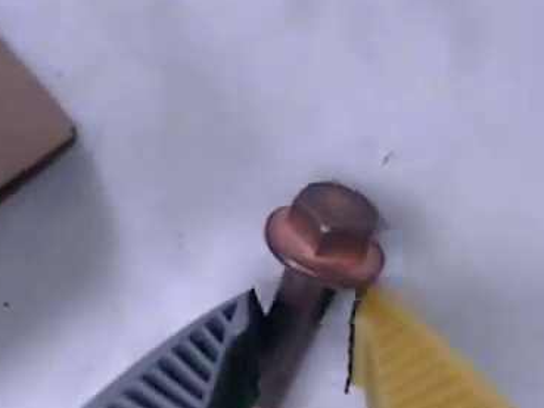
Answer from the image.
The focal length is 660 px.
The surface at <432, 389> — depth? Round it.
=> Depth: 10 cm.
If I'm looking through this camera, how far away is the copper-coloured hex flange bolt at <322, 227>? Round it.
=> I'd say 10 cm.
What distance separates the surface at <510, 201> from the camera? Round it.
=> 12 cm or so.
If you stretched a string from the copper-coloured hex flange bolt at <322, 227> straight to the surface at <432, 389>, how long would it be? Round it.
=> Approximately 3 cm.
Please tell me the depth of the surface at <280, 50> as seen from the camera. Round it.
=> 11 cm from the camera.
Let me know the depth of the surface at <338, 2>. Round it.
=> The depth is 11 cm.
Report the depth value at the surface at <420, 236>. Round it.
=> That's 12 cm.
